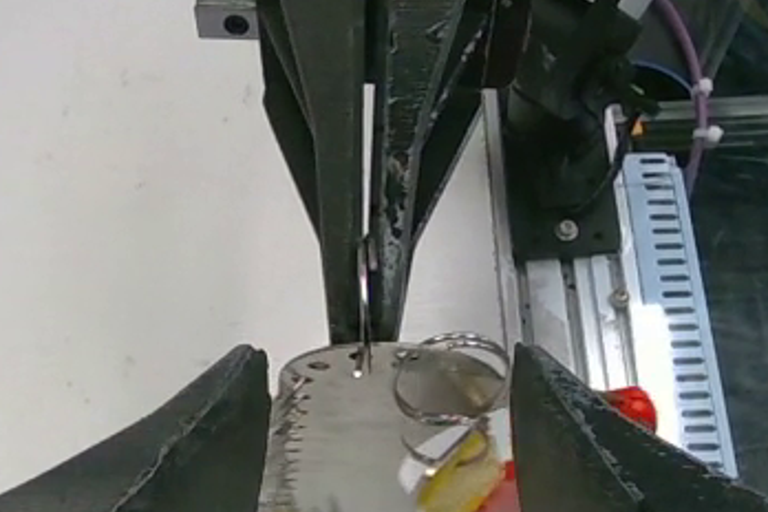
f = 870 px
[request] If the yellow key seen at x=453, y=488 is dragged toward the flat metal tag seen at x=329, y=444, which side of the yellow key seen at x=453, y=488 trails, left or right?
[reply] right
[request] If x-coordinates increased from the right edge toward the left edge, would the flat metal tag seen at x=329, y=444 have a lower x-coordinate than the yellow key seen at x=453, y=488?
[reply] no
